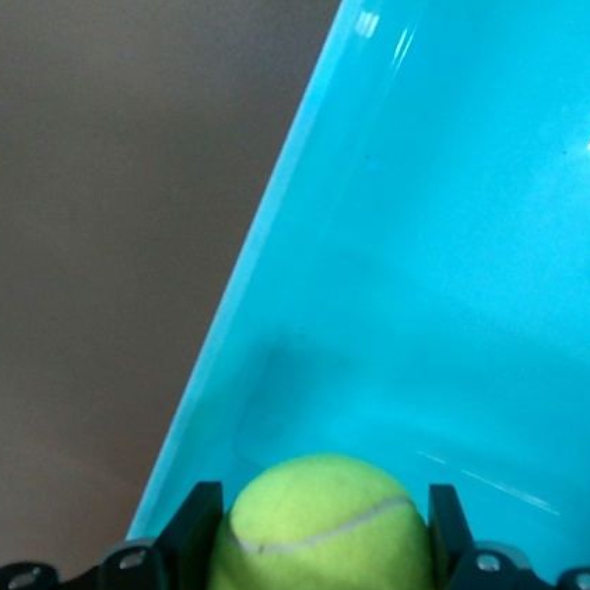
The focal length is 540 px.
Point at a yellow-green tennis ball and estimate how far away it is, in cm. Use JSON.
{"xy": [322, 557], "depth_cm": 12.3}
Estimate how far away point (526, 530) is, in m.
0.259
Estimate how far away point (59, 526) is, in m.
0.268
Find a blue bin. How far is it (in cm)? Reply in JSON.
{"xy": [517, 287], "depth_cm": 22.6}
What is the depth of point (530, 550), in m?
0.262
